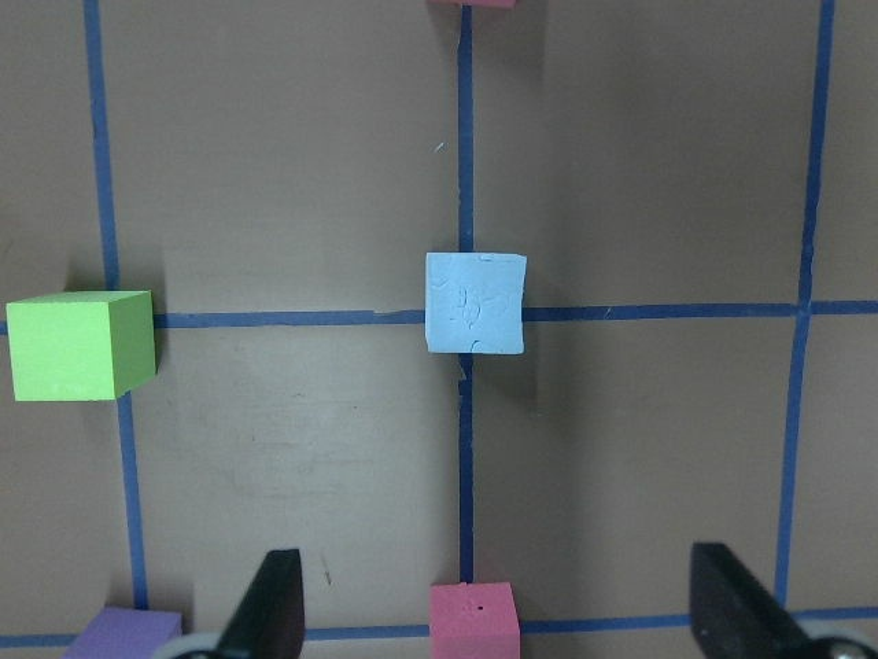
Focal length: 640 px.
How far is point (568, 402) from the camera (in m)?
0.456
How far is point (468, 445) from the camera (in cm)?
45.9
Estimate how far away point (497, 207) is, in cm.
43.2
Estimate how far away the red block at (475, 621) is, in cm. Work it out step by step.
True size ≈ 5.9 cm
Opposite edges: (431, 621), (517, 621)
Size in pixels = 517 - 431 = 86 px
Distance = focal length · true size / size in pixels = 640 · 5.9 / 86 = 43.9 cm
